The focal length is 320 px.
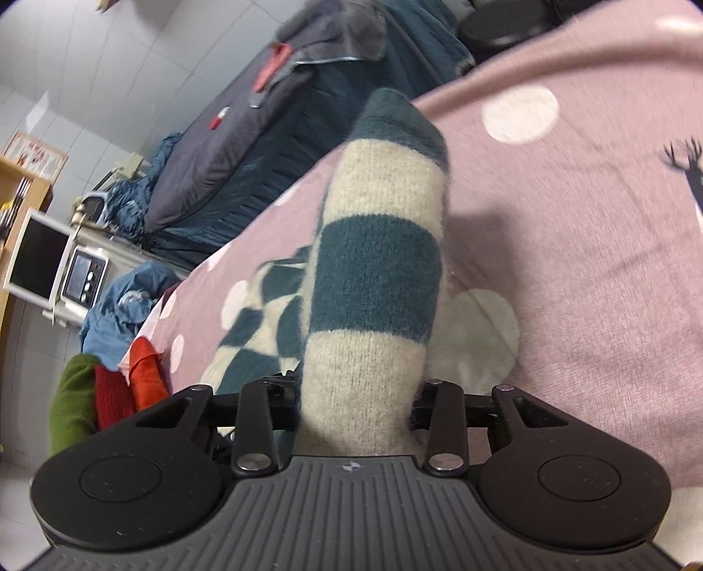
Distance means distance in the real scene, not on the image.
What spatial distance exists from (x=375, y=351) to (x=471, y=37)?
92.5cm

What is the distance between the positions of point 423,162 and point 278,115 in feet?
2.285

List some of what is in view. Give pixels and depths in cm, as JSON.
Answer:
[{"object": "pink bedspread", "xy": [571, 246], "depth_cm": 15.8}, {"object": "sock", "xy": [378, 272], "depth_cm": 9.1}]

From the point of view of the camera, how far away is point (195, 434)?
64 mm

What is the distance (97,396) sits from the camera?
35.4cm

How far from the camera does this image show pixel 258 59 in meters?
1.001

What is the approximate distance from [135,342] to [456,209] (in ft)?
1.826

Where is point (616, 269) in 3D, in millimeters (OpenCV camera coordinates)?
(140, -9, 132)

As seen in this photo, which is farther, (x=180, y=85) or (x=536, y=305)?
(x=180, y=85)

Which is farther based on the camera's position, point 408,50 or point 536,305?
point 408,50

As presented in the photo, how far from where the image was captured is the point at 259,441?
6.2 centimetres

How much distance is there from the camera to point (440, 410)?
0.252 feet

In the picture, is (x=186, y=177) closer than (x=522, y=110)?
No

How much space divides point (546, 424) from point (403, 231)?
0.068 m

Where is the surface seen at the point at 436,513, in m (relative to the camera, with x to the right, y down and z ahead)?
(0.014, 0.037, 0.043)

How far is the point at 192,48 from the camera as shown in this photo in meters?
1.088

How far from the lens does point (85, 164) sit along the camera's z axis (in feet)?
5.257

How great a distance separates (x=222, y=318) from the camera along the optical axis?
0.433 m
